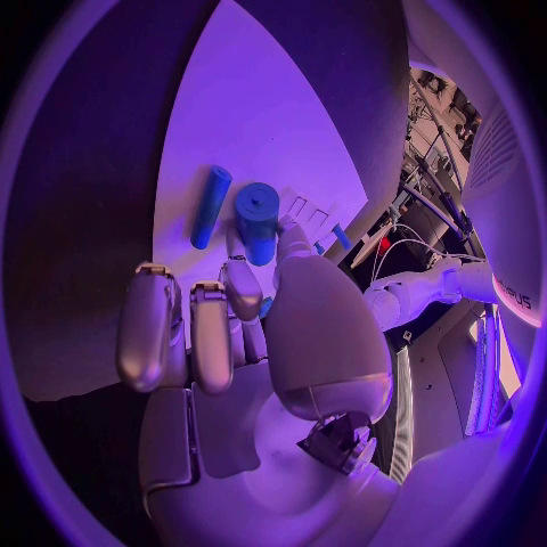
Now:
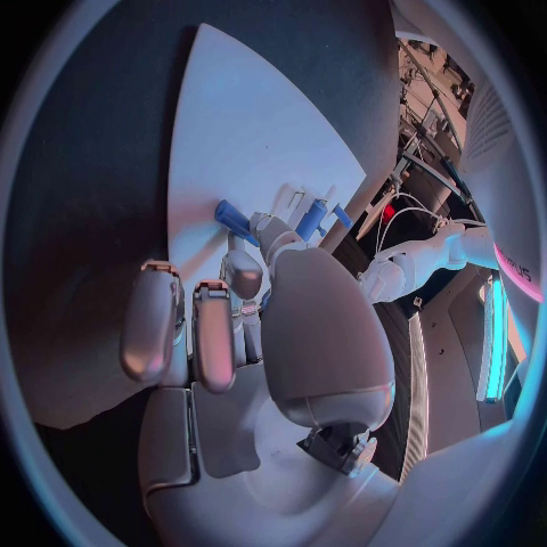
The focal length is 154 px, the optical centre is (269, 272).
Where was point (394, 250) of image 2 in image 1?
[390, 279]
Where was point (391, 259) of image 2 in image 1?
[386, 288]
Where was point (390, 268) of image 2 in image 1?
[385, 297]
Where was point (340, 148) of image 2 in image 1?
[346, 163]
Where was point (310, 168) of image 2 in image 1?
[315, 176]
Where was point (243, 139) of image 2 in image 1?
[249, 123]
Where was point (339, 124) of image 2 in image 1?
[347, 137]
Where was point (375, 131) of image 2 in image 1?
[381, 155]
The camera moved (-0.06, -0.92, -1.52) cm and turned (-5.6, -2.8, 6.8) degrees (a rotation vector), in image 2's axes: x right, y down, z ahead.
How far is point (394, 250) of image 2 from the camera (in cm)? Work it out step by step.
In image 1: (390, 279)
Lens distortion: too large to triangulate
Depth by eye ~ 34.6 cm
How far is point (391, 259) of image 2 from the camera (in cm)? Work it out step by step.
In image 1: (386, 288)
Lens distortion: too large to triangulate
Depth by eye ~ 34.9 cm
